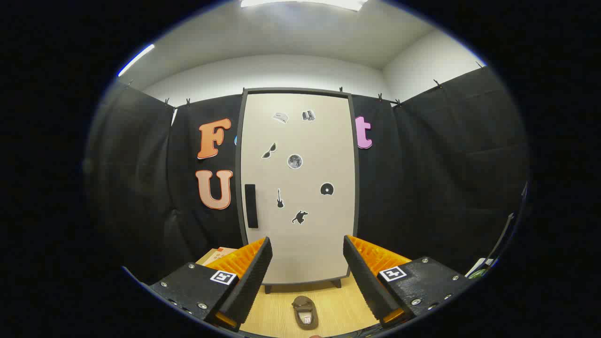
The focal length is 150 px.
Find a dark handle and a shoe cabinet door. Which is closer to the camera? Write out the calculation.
Dark handle: at (251, 205), depth ~ 39.7 cm
Shoe cabinet door: at (300, 188), depth ~ 44.1 cm
Comparison: 39.7 < 44.1
Closer: dark handle
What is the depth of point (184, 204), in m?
0.894
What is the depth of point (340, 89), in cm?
107.2
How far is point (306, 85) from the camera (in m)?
1.090
